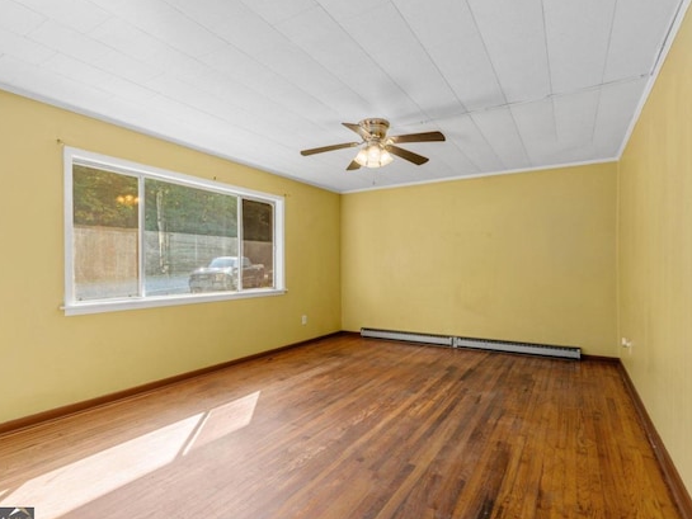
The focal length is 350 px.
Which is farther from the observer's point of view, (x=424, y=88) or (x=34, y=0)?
(x=424, y=88)

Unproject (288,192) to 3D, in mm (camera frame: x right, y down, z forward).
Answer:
(-822, -979, 5135)

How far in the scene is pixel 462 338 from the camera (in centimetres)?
502

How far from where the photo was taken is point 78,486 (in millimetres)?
1983

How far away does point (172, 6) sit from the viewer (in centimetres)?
177

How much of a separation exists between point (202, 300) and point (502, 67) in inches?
141

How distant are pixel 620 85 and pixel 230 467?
367 cm

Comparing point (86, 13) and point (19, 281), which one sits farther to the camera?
point (19, 281)

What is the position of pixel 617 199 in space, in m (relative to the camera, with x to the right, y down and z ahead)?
(3.26, -0.71, 4.05)

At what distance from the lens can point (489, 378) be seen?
3660 millimetres

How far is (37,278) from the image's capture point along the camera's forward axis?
279cm

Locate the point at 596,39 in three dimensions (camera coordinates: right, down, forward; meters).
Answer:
(1.43, -1.25, 1.94)

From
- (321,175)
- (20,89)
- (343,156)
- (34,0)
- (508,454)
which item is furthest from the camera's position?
(321,175)

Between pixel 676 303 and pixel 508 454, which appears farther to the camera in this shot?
pixel 508 454

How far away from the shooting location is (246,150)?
12.9 ft

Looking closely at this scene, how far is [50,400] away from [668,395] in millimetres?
4328

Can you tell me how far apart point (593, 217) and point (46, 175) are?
563cm

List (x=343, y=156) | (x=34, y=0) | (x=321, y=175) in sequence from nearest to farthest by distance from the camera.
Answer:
1. (x=34, y=0)
2. (x=343, y=156)
3. (x=321, y=175)

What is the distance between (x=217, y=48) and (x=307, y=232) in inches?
138

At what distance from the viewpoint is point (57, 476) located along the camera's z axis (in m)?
2.09

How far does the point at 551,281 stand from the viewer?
4481 millimetres

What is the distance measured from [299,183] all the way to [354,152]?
1.54 m

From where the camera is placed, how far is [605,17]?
1762 mm
